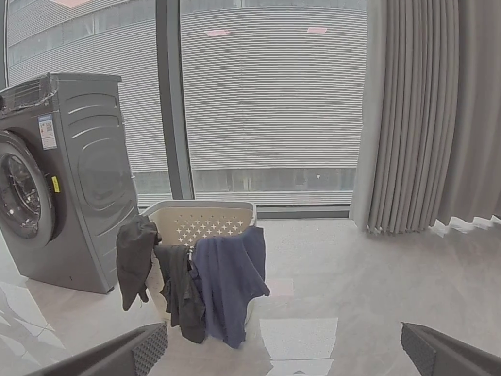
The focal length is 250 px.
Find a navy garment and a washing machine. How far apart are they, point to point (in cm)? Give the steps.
Navy garment: at (227, 263), depth ~ 62.3 cm
Washing machine: at (49, 138), depth ~ 61.3 cm
Gap across the image ~ 68.9 cm
Depth gap = 62.3 - 61.3 = 1.0 cm
Distance = sqrt(gap across the image**2 + depth gap**2) = sqrt(68.9**2 + 1.0**2) = 68.9 cm
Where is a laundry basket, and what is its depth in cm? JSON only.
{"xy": [182, 221], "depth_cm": 89.1}
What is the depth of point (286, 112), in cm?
135.8
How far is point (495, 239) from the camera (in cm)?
118.1
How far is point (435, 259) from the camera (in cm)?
106.9
